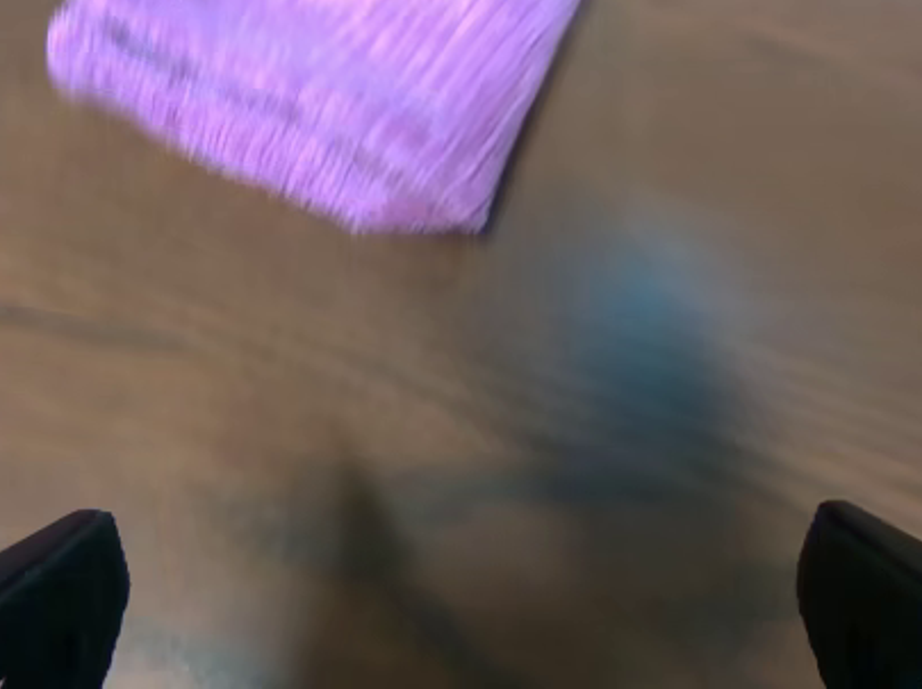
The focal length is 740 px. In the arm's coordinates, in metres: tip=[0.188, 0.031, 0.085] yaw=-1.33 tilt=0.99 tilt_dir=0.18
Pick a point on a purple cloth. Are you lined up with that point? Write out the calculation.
Purple cloth: pixel (315, 17)
Going straight down, the gripper lands at: (405, 621)
Offset right in the picture ≈ -0.037 m
Offset up in the picture ≈ 0.180 m
Picture right, in the arm's axes = (cos(yaw), sin(yaw)) = (cos(-1.33), sin(-1.33)) = (0.238, -0.971)
Picture up, in the arm's axes = (-sin(yaw), cos(yaw)) = (0.971, 0.238)
Move = offset right * picture right + offset up * picture up = -0.037 * (0.238, -0.971) + 0.180 * (0.971, 0.238) = (0.166, 0.079) m
Goal = tip + move = (0.188, 0.031) + (0.166, 0.079) = (0.354, 0.110) m
Distance to move = sqrt(0.166^2 + 0.079^2) = 0.184 m
Lined up (within 0.02 m)? 0.184 >= 0.02, so no
